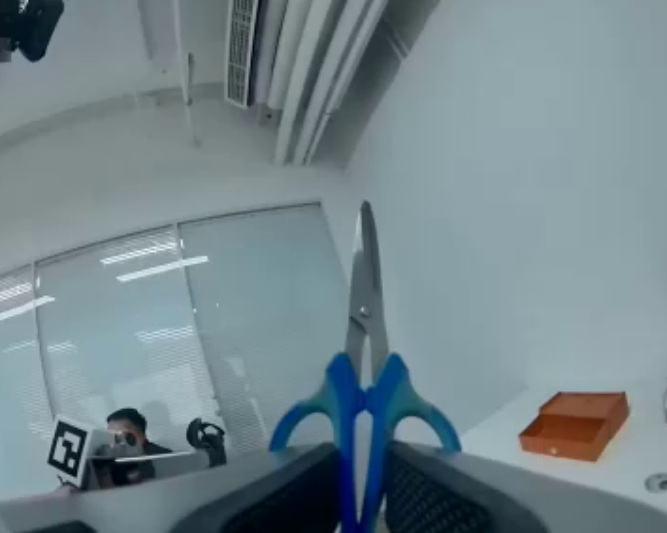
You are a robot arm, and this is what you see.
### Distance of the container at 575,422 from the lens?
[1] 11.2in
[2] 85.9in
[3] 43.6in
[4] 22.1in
4

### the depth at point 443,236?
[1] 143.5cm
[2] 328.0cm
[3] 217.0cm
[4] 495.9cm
1

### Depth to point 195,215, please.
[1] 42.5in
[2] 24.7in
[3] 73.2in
3

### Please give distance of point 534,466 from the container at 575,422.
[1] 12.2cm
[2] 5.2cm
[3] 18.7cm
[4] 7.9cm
3

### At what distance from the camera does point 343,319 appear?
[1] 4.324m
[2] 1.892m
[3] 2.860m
2

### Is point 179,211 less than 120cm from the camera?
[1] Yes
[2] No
2

